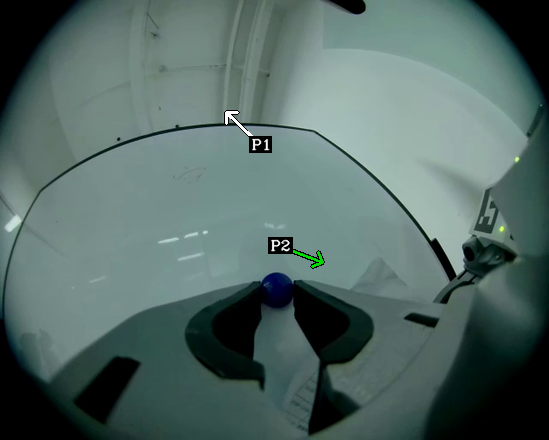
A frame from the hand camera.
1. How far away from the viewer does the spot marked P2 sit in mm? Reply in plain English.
It's 133 mm away.
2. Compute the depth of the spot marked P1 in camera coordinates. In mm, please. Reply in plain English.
Around 1521 mm.
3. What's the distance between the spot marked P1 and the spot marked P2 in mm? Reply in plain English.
They're about 2275 mm apart.
